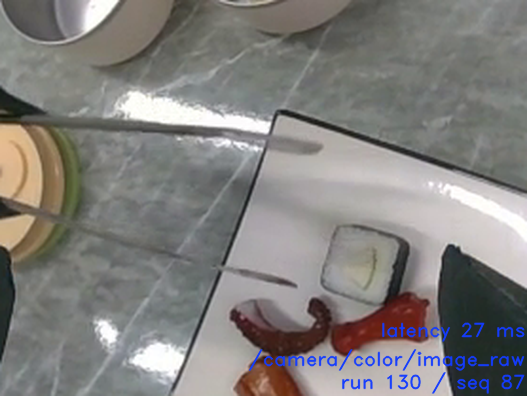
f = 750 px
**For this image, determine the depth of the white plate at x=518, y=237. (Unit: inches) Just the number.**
16.2

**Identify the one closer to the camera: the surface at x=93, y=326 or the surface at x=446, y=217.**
surface at x=446, y=217

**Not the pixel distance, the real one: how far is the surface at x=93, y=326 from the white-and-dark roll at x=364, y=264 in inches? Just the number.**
8.4

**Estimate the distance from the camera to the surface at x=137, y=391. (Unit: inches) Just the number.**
20.1

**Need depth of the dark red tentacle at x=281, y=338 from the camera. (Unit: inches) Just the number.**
17.8

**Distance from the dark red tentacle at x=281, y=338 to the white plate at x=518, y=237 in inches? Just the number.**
5.8

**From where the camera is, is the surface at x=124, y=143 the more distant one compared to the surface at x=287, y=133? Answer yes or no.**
Yes.

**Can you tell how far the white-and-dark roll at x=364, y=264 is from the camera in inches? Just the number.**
16.9

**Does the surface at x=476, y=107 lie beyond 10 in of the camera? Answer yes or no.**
Yes.

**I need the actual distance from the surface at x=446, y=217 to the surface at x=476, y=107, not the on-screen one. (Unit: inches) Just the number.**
2.8

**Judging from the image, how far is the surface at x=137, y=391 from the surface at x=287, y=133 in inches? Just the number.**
8.1

